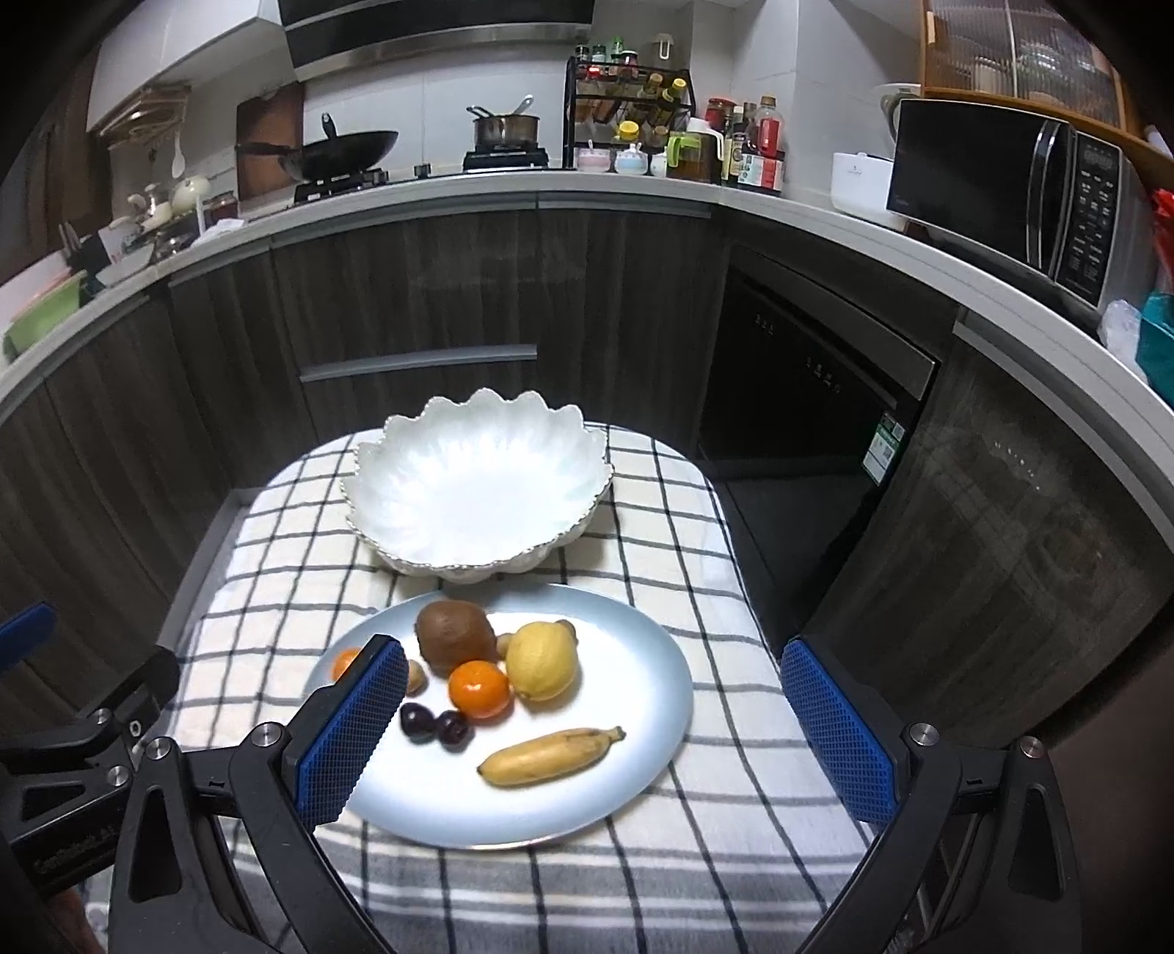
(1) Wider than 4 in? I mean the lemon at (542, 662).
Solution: No
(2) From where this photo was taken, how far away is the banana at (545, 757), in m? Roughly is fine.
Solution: About 0.27 m
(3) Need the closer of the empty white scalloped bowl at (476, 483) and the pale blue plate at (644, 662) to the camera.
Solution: The pale blue plate
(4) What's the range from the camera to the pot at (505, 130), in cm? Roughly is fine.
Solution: About 80 cm
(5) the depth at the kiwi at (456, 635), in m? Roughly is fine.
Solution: About 0.32 m
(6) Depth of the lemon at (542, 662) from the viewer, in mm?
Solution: About 305 mm
